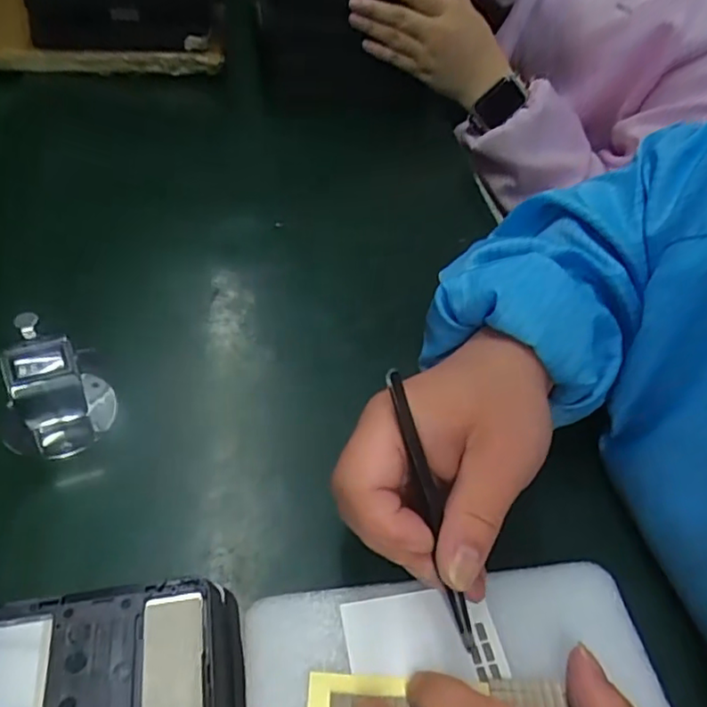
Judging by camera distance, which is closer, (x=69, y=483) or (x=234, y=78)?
(x=69, y=483)

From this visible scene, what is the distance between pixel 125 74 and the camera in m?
0.54

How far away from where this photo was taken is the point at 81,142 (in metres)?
0.58

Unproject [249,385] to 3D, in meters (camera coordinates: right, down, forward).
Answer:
(-0.059, 0.018, 0.336)

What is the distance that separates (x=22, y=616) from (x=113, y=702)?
0.127 feet

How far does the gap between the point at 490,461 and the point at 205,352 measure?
0.606ft

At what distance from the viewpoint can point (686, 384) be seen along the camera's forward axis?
0.865 feet

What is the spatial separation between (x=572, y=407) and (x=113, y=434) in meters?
0.23

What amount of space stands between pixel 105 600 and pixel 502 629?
0.16 meters

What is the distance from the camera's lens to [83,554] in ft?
0.85

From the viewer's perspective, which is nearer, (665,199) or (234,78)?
(665,199)

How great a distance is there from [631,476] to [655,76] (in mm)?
378

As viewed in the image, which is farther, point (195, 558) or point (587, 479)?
point (587, 479)

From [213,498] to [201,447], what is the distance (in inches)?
1.18

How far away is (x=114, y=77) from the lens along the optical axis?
537mm

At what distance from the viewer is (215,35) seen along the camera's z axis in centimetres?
51.9

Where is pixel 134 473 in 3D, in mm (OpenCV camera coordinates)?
(-108, 59, 294)

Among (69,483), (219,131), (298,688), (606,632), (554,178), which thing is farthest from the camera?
(219,131)

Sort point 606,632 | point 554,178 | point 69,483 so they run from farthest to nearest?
point 554,178
point 69,483
point 606,632

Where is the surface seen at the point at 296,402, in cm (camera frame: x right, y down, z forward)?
(-3.2, 2.7, 33.3)

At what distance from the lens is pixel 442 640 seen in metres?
0.25

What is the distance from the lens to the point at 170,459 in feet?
0.98

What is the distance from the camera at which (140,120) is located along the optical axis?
1.874 feet
